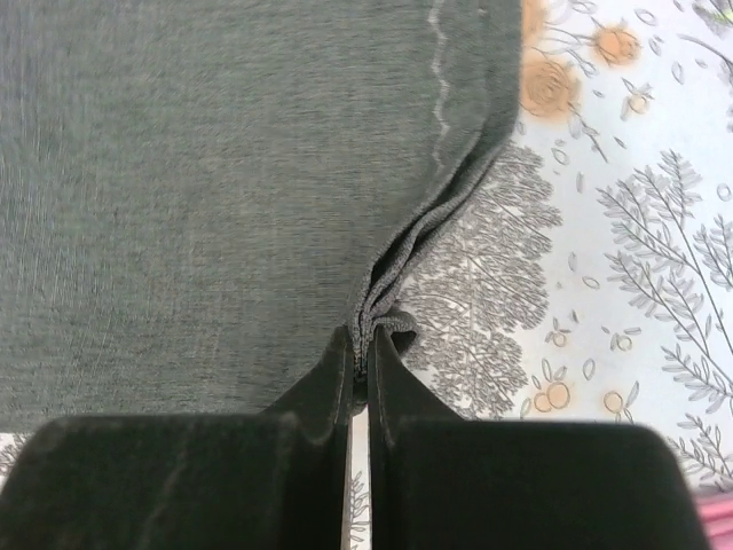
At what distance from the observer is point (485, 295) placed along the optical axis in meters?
0.204

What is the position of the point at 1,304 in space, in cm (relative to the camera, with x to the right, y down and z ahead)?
(-16.5, 1.1, 20.1)

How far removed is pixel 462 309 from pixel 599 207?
3.08 inches

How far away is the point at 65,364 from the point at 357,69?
0.191 metres

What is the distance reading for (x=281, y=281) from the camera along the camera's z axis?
20.3 cm

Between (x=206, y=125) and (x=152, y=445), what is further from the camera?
(x=206, y=125)

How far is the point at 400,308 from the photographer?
20.5 centimetres

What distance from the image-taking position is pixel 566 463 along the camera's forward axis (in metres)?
0.031

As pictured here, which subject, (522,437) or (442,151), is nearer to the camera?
(522,437)

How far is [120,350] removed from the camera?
0.201 m

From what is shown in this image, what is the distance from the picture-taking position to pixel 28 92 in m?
0.212

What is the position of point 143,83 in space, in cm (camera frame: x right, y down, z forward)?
(-10.7, -9.4, 21.3)

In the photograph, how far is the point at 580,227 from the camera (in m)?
0.204

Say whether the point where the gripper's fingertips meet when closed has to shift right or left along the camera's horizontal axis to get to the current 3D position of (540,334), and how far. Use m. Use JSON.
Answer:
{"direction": "right", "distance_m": 0.079}

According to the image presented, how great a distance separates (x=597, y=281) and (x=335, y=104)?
145 millimetres

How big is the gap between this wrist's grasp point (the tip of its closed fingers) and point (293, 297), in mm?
63

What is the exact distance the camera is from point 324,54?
214mm

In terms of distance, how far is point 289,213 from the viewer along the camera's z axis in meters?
0.207

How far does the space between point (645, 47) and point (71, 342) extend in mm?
297

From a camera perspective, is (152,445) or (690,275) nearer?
(152,445)

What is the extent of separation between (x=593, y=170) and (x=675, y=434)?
123 mm

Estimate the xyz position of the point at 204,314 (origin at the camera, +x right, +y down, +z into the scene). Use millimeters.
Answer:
(-73, 16, 202)

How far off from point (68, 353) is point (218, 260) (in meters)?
0.079

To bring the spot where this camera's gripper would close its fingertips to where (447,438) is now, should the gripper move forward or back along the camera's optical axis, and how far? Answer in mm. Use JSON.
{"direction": "back", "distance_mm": 117}

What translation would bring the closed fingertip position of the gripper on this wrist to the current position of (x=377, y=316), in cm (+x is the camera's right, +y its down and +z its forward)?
(0.5, -0.7, 0.2)
